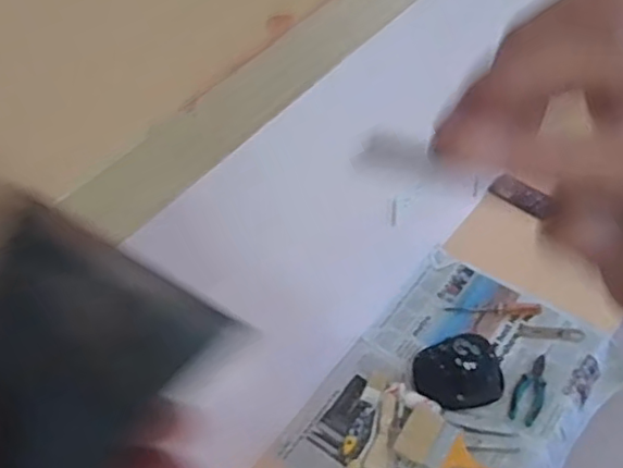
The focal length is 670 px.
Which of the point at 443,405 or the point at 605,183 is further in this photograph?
the point at 443,405

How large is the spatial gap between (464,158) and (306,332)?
122.7 centimetres

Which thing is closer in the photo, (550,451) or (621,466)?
(550,451)

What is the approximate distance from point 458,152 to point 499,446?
47.93 inches

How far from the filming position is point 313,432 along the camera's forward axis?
1.308 meters

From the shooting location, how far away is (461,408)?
1301mm

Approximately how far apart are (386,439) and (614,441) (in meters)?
1.072

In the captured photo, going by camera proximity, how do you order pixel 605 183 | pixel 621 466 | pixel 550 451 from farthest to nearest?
pixel 621 466, pixel 550 451, pixel 605 183

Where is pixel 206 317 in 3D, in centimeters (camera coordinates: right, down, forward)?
(-2.8, 2.2, 17.9)

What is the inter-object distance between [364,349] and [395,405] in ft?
0.425

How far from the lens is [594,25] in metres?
0.184

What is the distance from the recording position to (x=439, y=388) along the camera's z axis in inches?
51.66

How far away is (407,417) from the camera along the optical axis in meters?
1.291

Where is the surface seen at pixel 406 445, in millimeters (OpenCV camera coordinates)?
(178, 399, 1264)

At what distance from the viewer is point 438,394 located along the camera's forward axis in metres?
1.307

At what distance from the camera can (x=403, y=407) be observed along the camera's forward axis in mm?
1305

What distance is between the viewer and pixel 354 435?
4.235 feet

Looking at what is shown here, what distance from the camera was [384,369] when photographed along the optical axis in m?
1.376

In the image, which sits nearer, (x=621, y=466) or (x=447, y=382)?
(x=447, y=382)

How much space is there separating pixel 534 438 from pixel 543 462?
0.045 meters

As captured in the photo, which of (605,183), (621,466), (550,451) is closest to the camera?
(605,183)

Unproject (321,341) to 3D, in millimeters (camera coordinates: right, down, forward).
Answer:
(20, 219, 1373)

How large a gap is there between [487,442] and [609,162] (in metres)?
1.209
